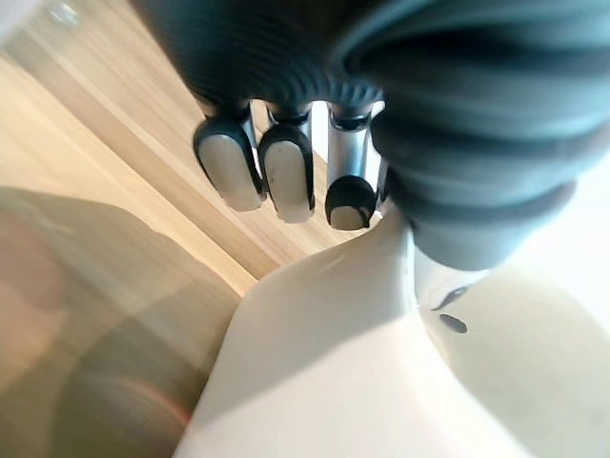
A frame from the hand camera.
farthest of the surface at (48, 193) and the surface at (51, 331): The surface at (48, 193)
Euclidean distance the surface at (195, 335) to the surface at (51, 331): 3 centimetres
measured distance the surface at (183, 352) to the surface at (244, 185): 5 centimetres
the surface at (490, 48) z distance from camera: 4 centimetres
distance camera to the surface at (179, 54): 6 centimetres
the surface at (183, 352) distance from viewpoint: 7 centimetres
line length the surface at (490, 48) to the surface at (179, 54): 6 centimetres
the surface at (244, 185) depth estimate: 10 centimetres
